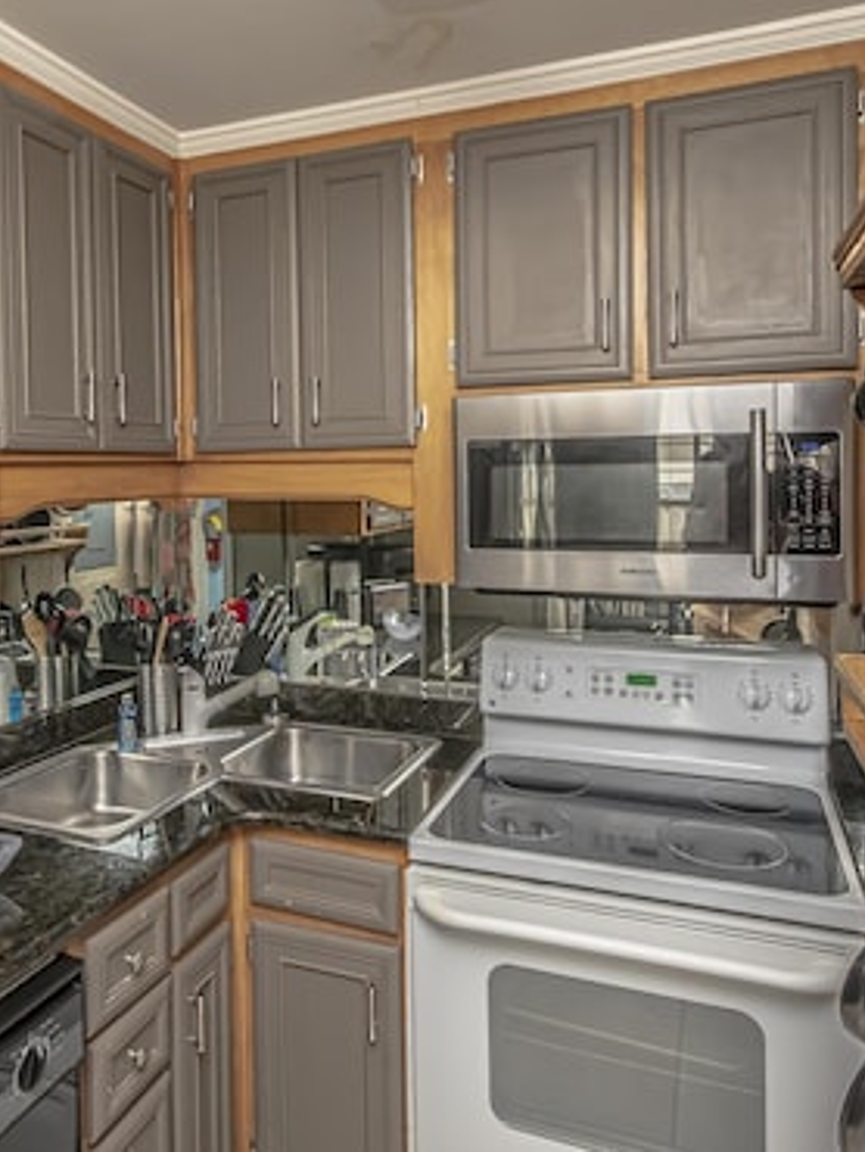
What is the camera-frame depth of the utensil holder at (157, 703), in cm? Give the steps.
Edges: (159, 662), (160, 736)
Actual size across the view ~ 19.0 cm
Size in pixels = sqrt((160 - 159)**2 + (736 - 662)**2) = 74 px
Focal length ~ 890 px
Depth = focal length * actual size / size in pixels = 890 * 19.0 / 74 = 228.5 cm
